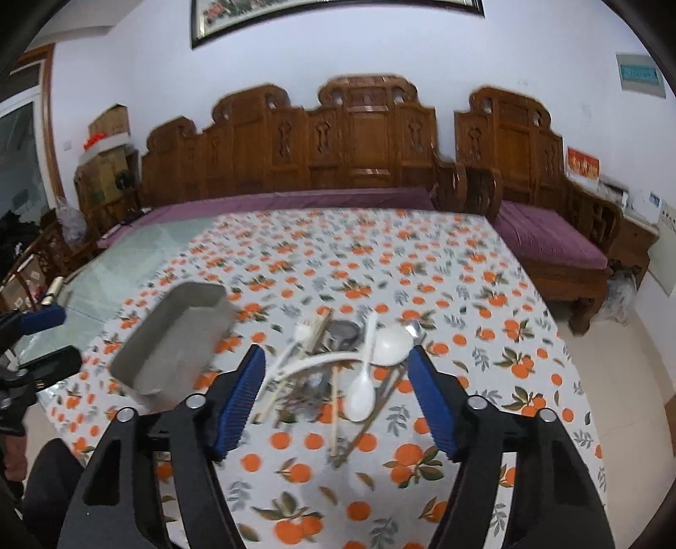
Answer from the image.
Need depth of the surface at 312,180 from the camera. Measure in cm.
132.8 centimetres
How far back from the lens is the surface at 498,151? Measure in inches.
41.3 inches
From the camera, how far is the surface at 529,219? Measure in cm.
89.2 centimetres
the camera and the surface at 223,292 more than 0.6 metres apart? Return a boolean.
false
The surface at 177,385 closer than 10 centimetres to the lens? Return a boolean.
false
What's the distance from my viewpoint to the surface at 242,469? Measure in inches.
8.0 inches
